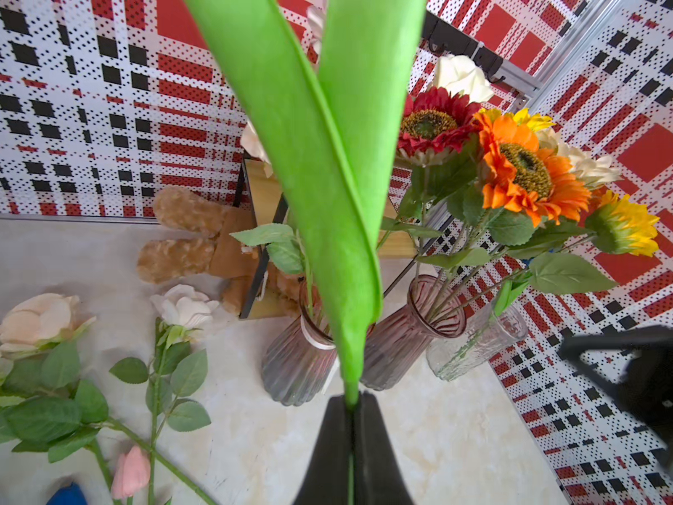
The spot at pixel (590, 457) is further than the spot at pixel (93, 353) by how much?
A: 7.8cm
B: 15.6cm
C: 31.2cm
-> B: 15.6cm
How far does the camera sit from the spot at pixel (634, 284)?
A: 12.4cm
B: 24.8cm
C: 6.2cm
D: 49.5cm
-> D: 49.5cm
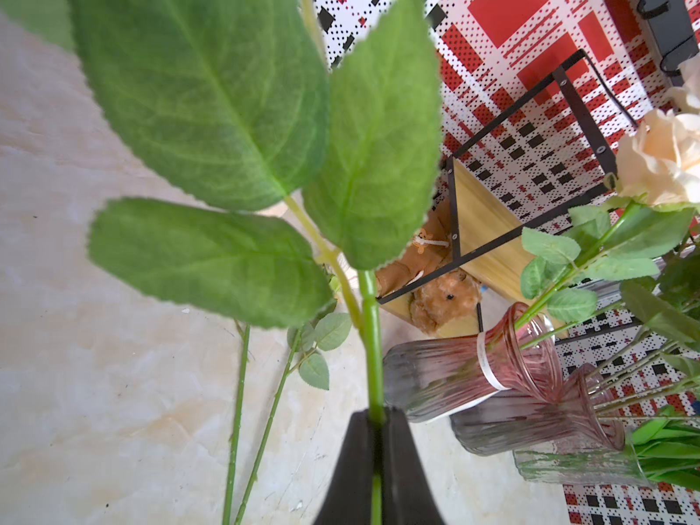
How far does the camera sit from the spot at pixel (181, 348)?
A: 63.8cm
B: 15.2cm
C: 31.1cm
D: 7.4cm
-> C: 31.1cm
